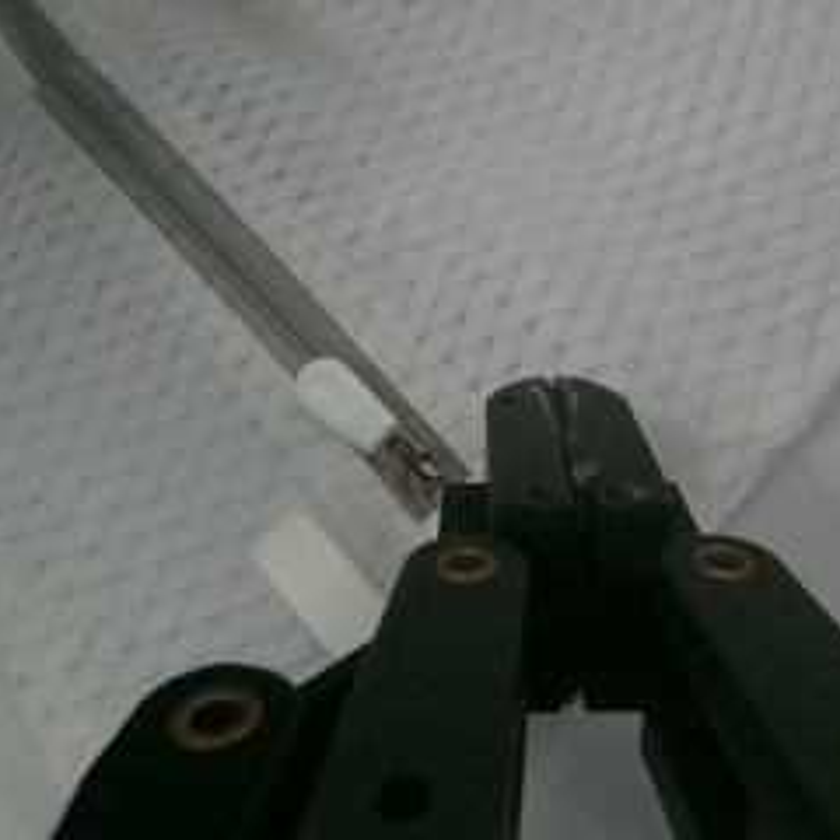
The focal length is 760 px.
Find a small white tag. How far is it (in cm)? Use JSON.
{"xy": [323, 586], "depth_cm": 10.8}
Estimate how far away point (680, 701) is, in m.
0.070
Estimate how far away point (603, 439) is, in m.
0.087
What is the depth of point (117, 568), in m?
0.133
